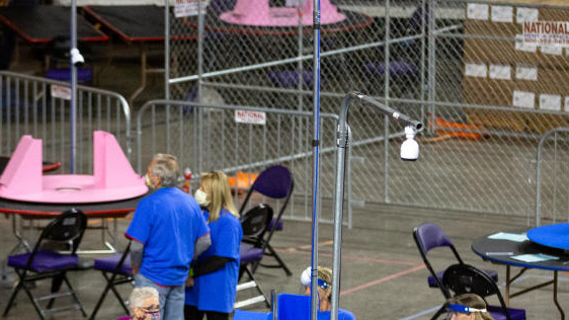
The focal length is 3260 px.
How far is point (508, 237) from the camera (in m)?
26.531
